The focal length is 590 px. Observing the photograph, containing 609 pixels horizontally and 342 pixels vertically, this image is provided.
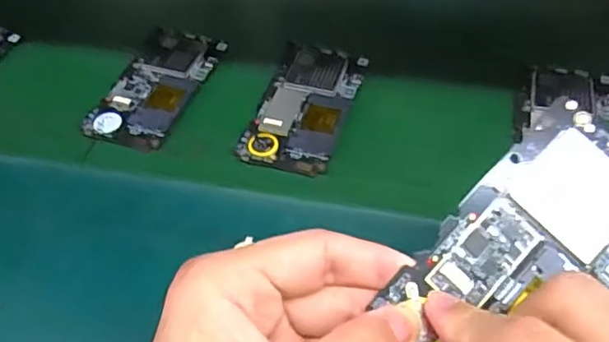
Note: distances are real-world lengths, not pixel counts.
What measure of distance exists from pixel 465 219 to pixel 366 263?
0.044 metres

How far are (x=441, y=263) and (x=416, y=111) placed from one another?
0.188m

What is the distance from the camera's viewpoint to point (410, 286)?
228mm

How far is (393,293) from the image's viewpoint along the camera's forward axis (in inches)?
8.93

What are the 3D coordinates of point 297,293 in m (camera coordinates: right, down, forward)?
(-0.003, 0.046, 0.224)

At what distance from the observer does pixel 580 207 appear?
235 millimetres

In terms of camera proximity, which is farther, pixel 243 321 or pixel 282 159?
pixel 282 159

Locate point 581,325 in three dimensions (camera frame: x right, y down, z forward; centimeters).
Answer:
(8.2, 4.6, 17.5)

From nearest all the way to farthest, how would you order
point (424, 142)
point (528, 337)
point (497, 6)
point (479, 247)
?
1. point (528, 337)
2. point (479, 247)
3. point (424, 142)
4. point (497, 6)

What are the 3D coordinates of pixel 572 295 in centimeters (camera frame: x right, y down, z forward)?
(8.2, 3.8, 18.3)

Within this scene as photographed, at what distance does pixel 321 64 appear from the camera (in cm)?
44.6

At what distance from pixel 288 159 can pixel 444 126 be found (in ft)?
0.344

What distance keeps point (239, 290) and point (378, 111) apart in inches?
9.04

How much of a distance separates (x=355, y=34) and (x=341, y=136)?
0.334m

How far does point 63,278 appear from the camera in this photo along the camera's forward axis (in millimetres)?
340

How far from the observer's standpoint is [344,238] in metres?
0.228

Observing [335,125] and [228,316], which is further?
[335,125]

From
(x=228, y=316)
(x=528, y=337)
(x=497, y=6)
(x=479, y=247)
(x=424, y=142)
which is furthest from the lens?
(x=497, y=6)

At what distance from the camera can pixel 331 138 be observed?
1.308 ft

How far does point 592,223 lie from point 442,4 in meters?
0.507

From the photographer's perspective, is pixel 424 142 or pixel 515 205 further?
pixel 424 142

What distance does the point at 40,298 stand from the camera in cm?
33.4

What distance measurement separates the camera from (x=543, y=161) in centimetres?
23.8
